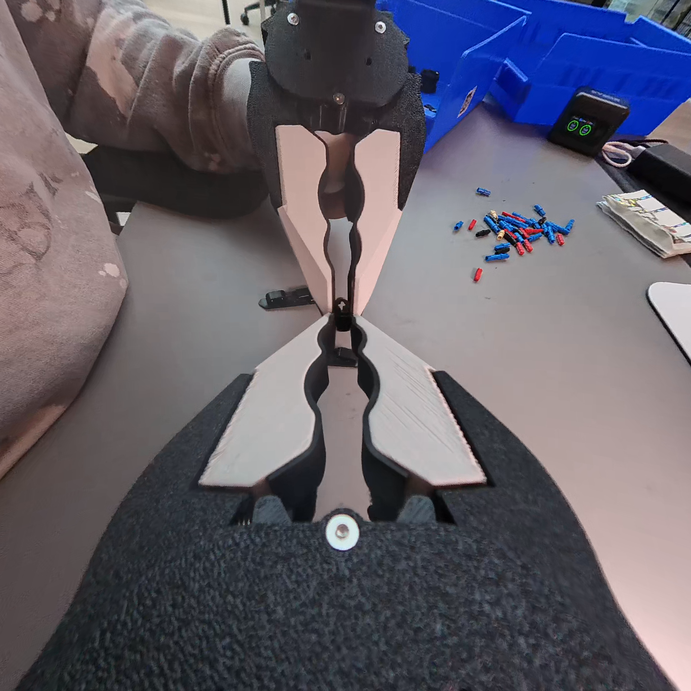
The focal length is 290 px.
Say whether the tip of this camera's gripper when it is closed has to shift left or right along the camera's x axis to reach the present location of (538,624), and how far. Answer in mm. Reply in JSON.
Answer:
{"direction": "right", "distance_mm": 28}

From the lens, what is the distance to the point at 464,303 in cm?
25.3

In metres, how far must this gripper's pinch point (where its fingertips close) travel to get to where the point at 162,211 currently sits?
0.227

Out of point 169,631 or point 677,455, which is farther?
point 677,455

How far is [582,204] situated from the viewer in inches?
14.30

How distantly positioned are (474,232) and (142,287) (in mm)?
312

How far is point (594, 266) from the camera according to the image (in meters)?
0.301

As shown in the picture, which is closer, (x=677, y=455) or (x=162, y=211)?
(x=677, y=455)

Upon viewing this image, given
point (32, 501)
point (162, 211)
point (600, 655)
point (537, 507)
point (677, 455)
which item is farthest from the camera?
point (162, 211)

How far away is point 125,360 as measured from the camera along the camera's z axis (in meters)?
0.190

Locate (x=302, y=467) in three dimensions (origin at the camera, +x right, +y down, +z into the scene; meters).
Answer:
(-0.010, 0.029, 0.068)

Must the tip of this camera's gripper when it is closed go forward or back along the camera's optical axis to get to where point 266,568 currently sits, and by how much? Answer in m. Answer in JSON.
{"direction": "back", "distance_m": 0.106}

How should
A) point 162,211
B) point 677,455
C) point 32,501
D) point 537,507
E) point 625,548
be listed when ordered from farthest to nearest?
1. point 162,211
2. point 677,455
3. point 625,548
4. point 32,501
5. point 537,507

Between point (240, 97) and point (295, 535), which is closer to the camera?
point (295, 535)

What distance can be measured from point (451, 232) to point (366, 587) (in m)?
0.319

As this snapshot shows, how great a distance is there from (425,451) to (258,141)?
159 millimetres

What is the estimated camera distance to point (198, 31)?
227.3cm

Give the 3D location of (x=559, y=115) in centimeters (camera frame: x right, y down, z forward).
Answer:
(34.0, -36.5, 46.0)

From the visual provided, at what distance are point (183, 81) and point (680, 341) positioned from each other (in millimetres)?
477

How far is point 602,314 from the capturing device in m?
0.268

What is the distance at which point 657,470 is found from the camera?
0.196m

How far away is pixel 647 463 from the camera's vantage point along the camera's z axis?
0.650 feet

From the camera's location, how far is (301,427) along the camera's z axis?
76 mm

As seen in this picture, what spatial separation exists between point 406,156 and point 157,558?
18.4 cm

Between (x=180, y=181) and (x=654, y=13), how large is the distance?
6463 millimetres

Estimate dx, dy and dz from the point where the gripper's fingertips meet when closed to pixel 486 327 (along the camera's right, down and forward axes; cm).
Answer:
(11.8, -0.1, 9.0)

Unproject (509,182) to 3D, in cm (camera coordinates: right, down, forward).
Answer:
(20.8, -20.6, 36.7)
